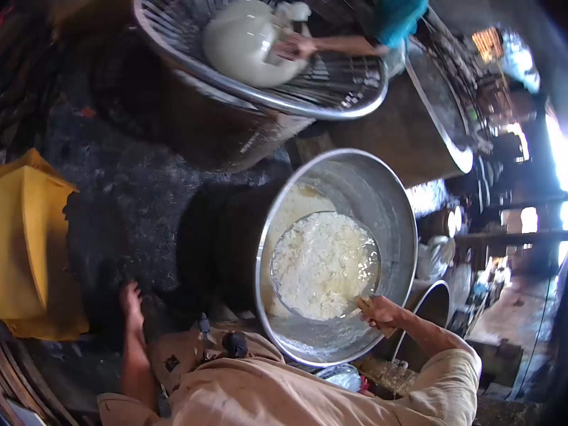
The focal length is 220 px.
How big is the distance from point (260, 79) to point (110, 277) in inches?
50.39

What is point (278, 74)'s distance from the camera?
611mm

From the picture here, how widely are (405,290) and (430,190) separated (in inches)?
87.94

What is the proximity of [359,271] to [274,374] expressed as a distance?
14.09 inches

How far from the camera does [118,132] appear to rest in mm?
906

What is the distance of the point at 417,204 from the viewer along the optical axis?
2.265 meters

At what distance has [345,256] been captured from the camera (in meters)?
0.533

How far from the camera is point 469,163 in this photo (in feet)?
4.043

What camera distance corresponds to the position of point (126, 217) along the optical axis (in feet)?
3.234

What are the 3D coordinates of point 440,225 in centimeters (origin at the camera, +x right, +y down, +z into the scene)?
(195.9, 15.4, 222.6)

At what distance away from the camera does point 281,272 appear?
1.720 ft

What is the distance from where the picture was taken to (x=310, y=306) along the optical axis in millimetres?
511

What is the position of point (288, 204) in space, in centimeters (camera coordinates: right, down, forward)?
(2.4, -4.3, 113.1)

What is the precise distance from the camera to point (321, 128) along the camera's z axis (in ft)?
4.593

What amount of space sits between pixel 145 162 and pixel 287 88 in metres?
0.858

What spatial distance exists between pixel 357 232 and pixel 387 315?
0.225m

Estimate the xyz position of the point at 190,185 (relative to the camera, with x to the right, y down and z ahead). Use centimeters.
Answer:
(-53.4, -16.0, 117.3)

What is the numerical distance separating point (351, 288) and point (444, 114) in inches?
52.82
